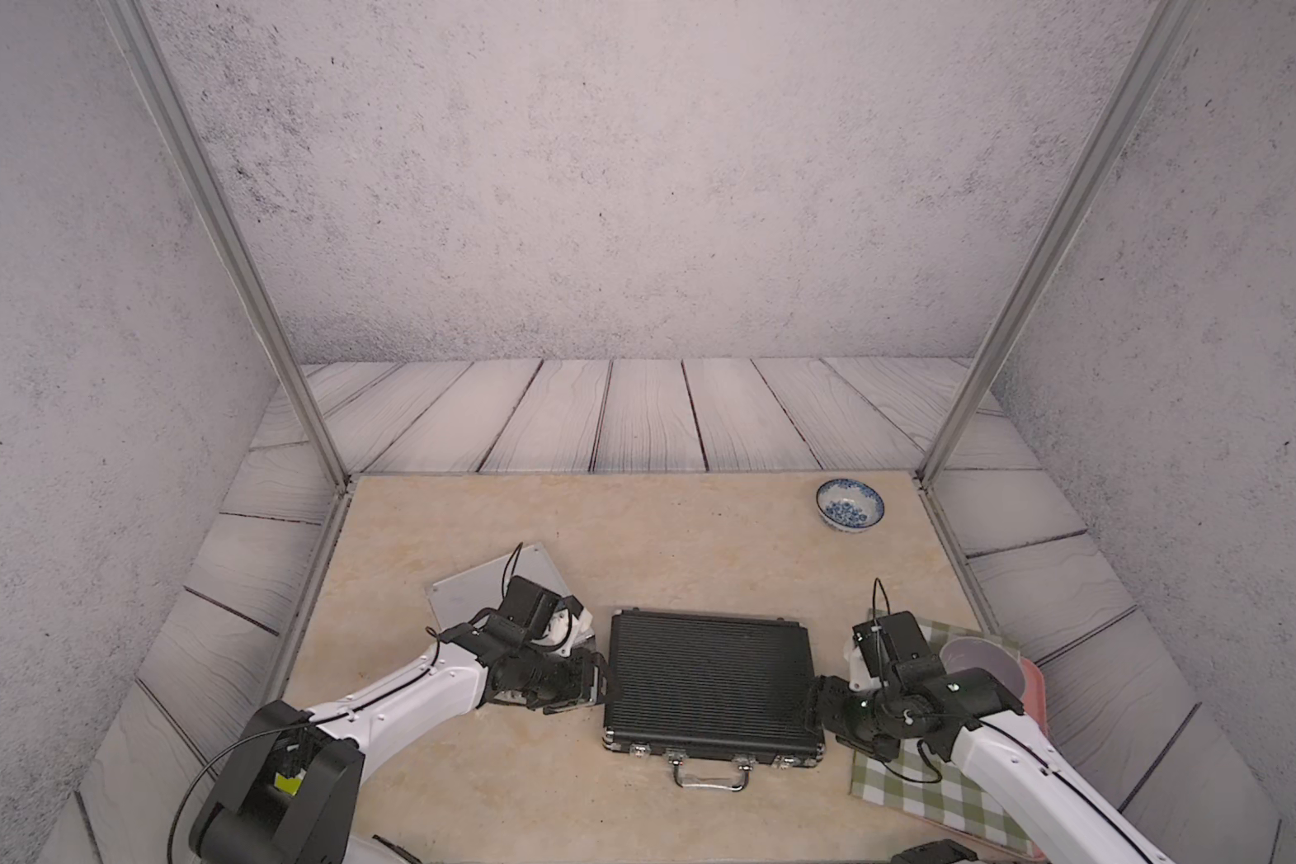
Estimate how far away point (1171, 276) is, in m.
0.737
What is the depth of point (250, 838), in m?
0.440
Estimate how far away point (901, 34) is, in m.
0.735
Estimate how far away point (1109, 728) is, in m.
0.838
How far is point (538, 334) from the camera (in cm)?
104.5
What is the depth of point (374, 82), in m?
0.770
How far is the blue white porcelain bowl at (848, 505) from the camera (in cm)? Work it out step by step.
Edge pixels: (818, 490), (878, 520)
Physical size ≈ 12.0 cm
Size in the image = √((878 − 818)² + (520 − 490)²) = 67 px
Focal length ≈ 620 px
Depth = focal length × physical size ÷ size in the image = 620 × 12.0 ÷ 67 = 111.0 cm
